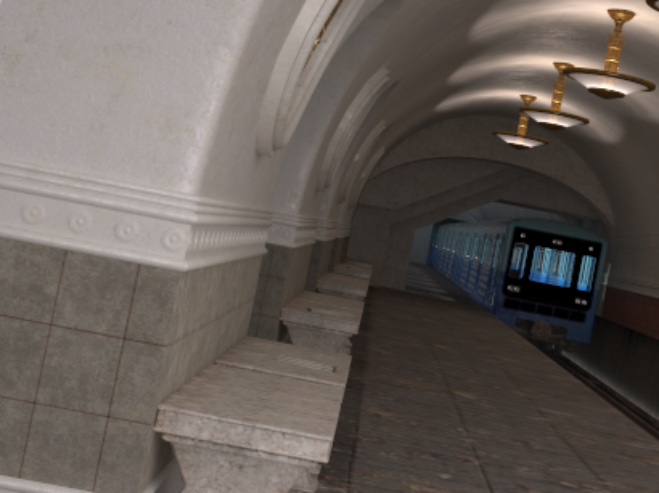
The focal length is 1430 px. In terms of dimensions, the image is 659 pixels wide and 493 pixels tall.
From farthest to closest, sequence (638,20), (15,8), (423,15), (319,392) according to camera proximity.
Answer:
(638,20) > (423,15) > (319,392) > (15,8)

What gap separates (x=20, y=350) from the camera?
16.1 ft

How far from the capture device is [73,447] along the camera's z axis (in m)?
4.91

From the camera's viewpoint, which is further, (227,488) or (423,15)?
(423,15)

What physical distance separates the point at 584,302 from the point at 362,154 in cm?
1304

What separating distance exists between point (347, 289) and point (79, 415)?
12111 millimetres

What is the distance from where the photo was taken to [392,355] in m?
14.6

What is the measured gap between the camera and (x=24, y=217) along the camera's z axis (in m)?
4.91

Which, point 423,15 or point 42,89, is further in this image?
point 423,15

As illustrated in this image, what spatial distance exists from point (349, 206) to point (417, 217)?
7.73 m

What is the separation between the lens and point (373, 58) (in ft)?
36.1

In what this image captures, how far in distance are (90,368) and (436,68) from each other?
41.8 feet

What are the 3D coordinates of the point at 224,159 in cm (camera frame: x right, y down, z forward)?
(-39, -33, 540)

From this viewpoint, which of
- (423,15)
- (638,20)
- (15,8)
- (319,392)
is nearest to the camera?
(15,8)

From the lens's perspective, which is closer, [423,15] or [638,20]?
[423,15]

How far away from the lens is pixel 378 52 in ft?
35.9

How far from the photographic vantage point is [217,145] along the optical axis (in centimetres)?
510

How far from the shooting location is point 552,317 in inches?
1178

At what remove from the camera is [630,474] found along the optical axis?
29.9 feet

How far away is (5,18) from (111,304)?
1033 millimetres

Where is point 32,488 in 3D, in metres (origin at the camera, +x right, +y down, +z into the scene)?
(-0.98, 0.80, 4.90)

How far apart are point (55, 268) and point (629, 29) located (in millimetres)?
12072

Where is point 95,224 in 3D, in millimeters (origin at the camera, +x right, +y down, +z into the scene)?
(-788, -79, 4901)
